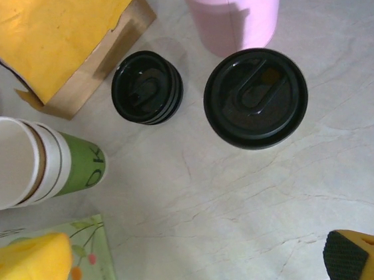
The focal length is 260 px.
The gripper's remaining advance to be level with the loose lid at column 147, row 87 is 271 mm.
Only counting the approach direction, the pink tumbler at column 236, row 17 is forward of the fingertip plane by 214 mm.
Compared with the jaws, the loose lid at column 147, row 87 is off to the left.
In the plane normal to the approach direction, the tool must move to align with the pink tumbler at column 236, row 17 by 38 mm right and 75 mm up.
